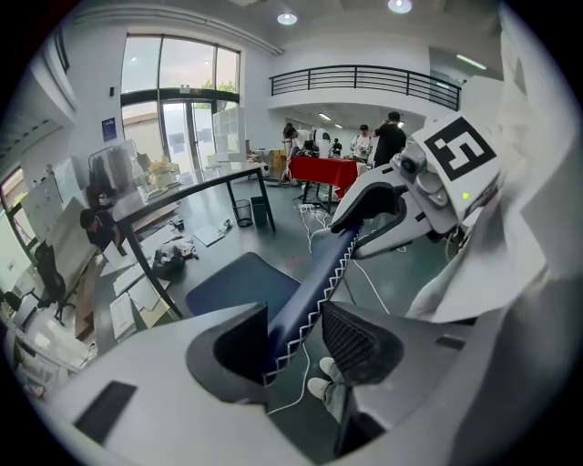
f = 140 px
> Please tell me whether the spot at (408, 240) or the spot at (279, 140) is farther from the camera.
The spot at (279, 140)
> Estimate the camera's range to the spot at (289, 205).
About 2.25 m
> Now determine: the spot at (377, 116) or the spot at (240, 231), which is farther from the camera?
The spot at (377, 116)
